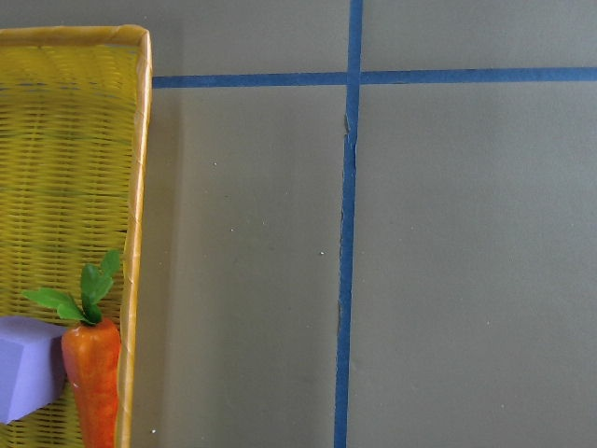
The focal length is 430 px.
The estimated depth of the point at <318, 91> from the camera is 13.7 inches.
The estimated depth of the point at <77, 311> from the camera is 13.2 inches.
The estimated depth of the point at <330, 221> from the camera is 13.7 inches.
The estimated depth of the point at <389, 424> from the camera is 13.4 inches.
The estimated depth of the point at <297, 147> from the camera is 13.8 inches.
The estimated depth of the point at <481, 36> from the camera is 12.9 inches.
